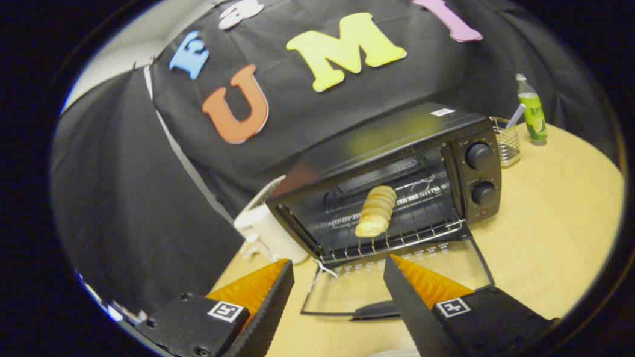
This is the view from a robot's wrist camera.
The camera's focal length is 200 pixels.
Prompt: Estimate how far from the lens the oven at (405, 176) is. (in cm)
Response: 38.3 cm

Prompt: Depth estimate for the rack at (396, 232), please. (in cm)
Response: 27.7 cm

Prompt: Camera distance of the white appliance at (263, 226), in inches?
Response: 13.4 in

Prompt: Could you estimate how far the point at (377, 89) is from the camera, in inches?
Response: 21.1 in

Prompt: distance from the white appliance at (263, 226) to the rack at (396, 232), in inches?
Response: 9.0 in

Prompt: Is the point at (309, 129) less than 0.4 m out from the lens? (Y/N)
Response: N

